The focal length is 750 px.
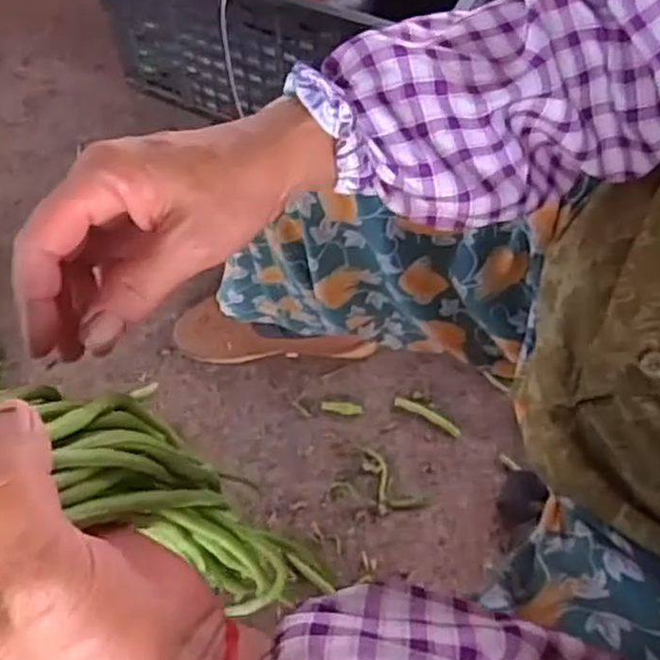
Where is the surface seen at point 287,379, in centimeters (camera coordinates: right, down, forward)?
(-4.8, 5.1, 82.9)

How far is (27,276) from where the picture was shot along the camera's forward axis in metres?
0.286

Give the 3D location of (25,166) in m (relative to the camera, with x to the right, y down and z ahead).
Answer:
(-0.424, -0.228, 1.007)

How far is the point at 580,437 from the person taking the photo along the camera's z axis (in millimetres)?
380

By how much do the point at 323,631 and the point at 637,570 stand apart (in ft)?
0.536

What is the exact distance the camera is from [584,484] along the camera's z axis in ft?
1.212

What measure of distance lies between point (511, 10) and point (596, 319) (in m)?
0.158

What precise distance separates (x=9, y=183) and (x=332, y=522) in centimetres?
63.0

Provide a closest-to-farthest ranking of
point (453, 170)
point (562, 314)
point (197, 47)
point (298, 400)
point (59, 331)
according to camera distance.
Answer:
point (59, 331) → point (453, 170) → point (562, 314) → point (298, 400) → point (197, 47)

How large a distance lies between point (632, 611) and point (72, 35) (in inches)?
45.00

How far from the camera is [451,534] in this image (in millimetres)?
743

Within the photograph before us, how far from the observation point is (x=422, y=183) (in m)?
0.326

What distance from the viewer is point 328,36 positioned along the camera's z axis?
0.824 meters

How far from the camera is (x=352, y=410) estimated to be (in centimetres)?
81.3

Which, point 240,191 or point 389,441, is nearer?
point 240,191

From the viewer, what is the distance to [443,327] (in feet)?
1.777

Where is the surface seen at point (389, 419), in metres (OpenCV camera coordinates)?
(0.062, 0.091, 0.807)

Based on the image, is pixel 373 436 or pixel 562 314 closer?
pixel 562 314

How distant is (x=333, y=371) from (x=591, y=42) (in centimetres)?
54.2

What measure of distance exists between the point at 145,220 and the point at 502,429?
1.892 ft

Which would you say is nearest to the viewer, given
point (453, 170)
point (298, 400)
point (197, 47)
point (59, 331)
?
point (59, 331)

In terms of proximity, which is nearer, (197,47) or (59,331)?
(59,331)

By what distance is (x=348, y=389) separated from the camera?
0.824 m
